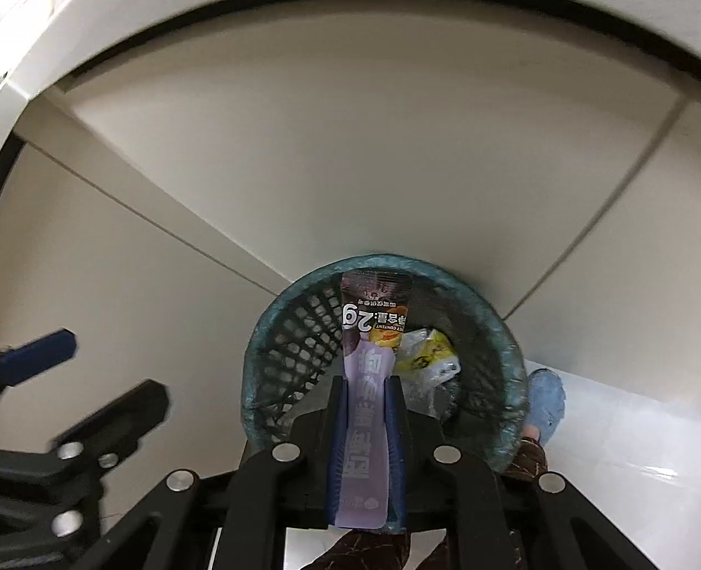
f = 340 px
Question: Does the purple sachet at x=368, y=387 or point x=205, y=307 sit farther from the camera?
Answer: point x=205, y=307

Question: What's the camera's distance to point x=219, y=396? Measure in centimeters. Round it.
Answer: about 62cm

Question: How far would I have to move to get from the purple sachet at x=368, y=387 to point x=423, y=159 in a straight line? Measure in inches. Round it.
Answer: about 4in

